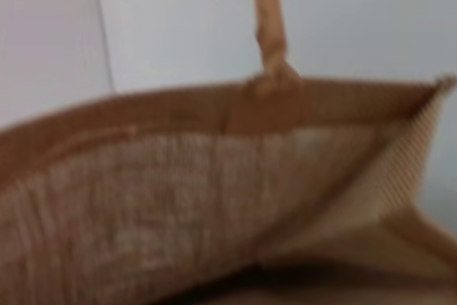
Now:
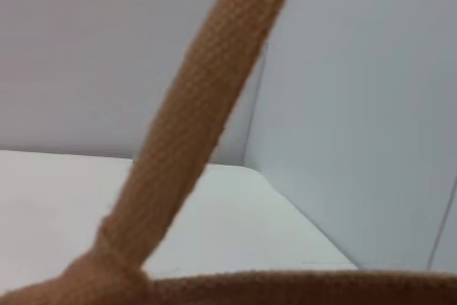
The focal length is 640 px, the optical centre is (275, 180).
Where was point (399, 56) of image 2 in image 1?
[214, 28]
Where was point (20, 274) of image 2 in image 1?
out of view
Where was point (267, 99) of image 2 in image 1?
hidden
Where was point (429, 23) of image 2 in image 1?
out of view
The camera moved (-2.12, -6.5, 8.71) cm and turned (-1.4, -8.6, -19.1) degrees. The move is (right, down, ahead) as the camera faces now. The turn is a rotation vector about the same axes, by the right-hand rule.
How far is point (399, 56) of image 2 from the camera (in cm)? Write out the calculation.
Match in image 1: (214, 28)
Lens distortion: small
Corrected for the turn = (214, 28) rotated by (1.4, 8.6, 19.1) degrees = (365, 15)
Disparity in y = 15 − 56 = -41 px
Pixels from centre = 15 − 180 = -165 px
Depth = (focal length × move down − pixels from centre × move ahead) / disparity = (640 × (-6.5) − (-165) × 8.71) / (-41) = (-4160 − (-1437.15)) / (-41) = -2722.85 / (-41) = 66.4 cm
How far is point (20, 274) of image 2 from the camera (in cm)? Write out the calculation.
Match in image 1: out of view, so can't triangulate
Depth ≈ 57.3 cm
